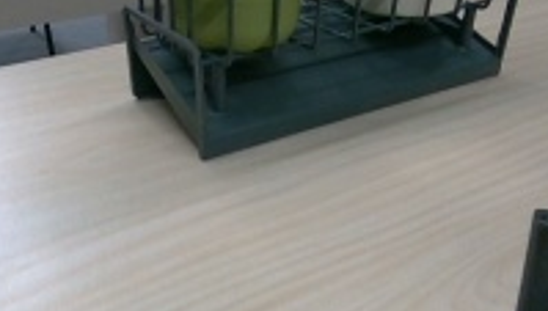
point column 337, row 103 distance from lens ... 34.9 cm
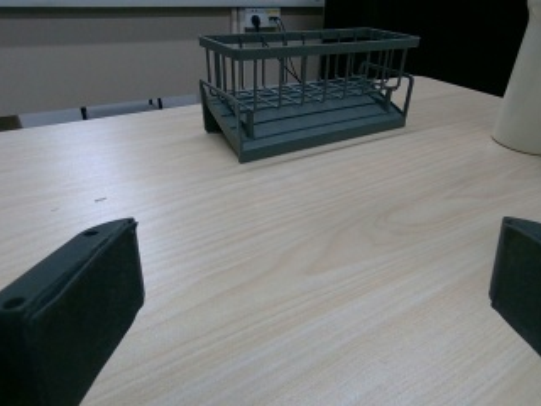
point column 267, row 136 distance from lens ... 37.1 cm
